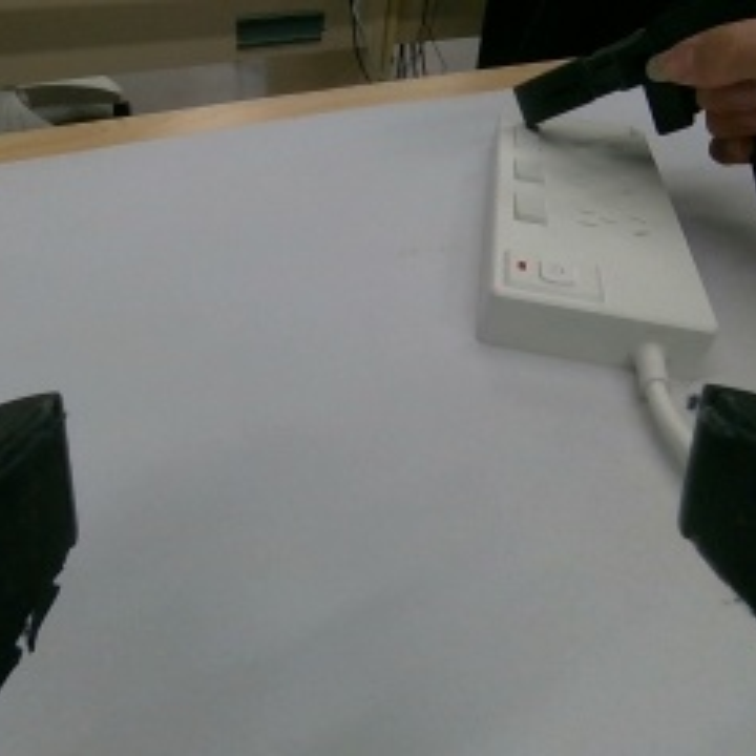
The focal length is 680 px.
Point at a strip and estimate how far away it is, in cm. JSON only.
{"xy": [584, 263], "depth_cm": 28.3}
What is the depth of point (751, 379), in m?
0.270
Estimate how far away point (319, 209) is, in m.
0.359
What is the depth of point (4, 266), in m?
0.302
